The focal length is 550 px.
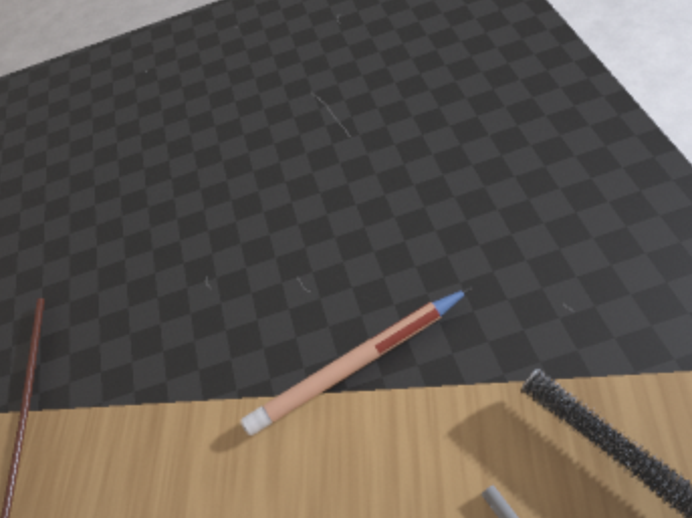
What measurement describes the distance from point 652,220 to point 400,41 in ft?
0.617

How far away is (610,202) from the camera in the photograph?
0.260 m

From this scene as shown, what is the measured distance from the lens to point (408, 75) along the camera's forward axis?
0.334m

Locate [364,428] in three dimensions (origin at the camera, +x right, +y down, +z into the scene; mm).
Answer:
(7, 69, 219)

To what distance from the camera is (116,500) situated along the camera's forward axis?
0.721ft

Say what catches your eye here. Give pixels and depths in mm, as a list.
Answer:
- pen (348, 363): 227 mm

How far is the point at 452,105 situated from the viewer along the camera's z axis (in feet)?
1.030

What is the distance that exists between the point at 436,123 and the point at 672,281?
0.468 ft

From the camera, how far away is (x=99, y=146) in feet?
1.150

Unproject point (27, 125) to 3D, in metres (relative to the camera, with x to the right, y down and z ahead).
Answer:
(-0.216, -0.090, 0.376)

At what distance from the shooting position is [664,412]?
203mm

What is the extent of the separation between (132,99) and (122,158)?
5.4 cm

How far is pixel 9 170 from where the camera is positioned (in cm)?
35.4

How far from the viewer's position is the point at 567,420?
0.638 ft
